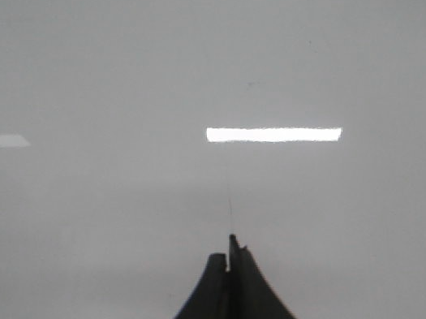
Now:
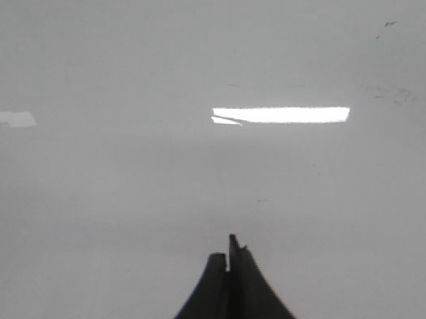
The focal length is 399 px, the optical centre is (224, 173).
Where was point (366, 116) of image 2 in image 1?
out of view
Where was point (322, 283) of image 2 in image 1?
[322, 178]
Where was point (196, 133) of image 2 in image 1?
[180, 10]
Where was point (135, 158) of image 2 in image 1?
[113, 40]
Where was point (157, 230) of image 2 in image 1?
[138, 121]
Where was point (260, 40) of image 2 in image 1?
out of view
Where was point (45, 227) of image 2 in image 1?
[12, 122]
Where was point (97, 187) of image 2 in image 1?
[71, 75]
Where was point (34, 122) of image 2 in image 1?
[4, 4]
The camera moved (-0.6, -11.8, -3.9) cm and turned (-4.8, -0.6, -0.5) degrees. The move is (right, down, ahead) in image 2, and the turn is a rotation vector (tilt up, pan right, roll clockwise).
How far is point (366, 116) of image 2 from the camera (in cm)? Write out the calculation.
Match in image 1: out of view, so can't triangulate
Estimated depth ~ 33.0 cm
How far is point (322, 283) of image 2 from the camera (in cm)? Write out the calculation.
Match in image 1: (322, 178)
Lens distortion: small
Corrected for the turn = (322, 178) rotated by (4.8, 0.6, 0.5) degrees = (327, 145)
Parallax in y = 145 - 283 = -138 px
Pixels from centre = 145 - 173 = -28 px
Depth = (focal length * move down - pixels from centre * move ahead) / parallax = (399 * (-11.8) - (-28) * (-3.9)) / (-138) = (-4708.2 - 109.2) / (-138) = -4817.4 / (-138) = 34.9 cm
